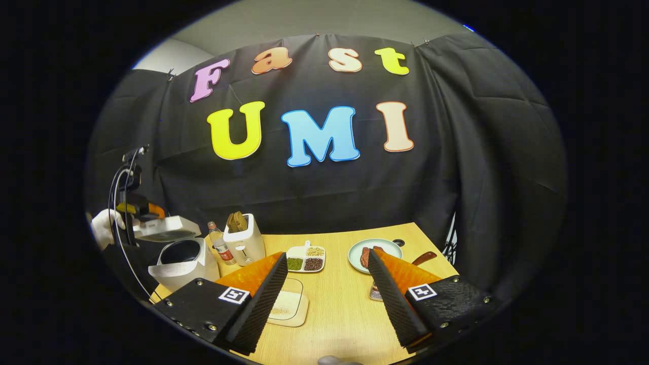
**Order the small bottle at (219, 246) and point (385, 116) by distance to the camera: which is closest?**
the small bottle at (219, 246)

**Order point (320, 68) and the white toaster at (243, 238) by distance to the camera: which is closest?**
the white toaster at (243, 238)

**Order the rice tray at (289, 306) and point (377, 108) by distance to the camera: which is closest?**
the rice tray at (289, 306)

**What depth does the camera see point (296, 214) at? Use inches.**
approx. 32.4 in

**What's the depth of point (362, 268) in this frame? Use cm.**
approx. 48.6 cm

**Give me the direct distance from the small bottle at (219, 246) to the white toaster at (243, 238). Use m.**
approx. 0.129 m

